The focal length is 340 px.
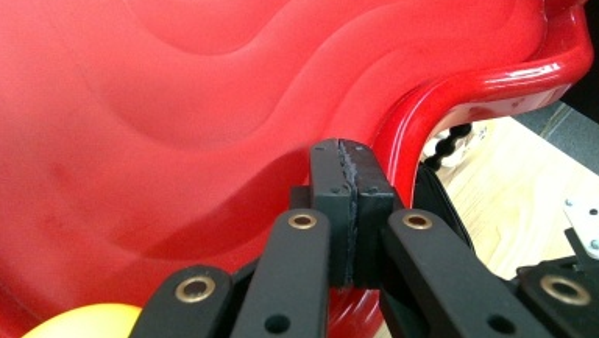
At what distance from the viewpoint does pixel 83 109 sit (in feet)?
0.31

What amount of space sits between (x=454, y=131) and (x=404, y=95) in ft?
0.56

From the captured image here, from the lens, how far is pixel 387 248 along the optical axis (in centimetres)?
7.4

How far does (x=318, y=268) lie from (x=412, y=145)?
0.222ft

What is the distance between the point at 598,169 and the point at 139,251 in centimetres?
171.8

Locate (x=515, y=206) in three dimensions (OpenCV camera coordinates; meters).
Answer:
(0.306, 0.053, 0.472)

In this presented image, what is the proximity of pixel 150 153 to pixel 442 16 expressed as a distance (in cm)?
13.7

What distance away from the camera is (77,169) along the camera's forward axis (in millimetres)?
96

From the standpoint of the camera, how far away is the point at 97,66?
9.7 centimetres

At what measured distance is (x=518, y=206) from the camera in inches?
18.62

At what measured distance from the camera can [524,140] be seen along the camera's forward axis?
53.8cm

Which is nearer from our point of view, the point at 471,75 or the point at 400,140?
the point at 400,140

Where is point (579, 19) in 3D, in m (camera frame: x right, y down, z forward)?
(0.143, -0.076, 0.168)

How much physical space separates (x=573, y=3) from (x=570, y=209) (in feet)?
0.44

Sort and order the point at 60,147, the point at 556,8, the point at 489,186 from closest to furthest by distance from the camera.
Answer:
the point at 60,147 → the point at 556,8 → the point at 489,186

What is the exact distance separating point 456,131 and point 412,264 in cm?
24.7

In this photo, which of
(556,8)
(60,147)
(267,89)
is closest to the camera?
(60,147)

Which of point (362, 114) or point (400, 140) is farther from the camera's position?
point (362, 114)

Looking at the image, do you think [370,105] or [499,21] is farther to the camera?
[499,21]

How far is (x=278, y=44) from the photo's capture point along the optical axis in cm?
12.0

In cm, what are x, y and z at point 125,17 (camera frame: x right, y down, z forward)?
(-5.2, -4.5, 10.0)

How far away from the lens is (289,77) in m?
0.12

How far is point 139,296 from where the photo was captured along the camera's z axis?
0.341ft
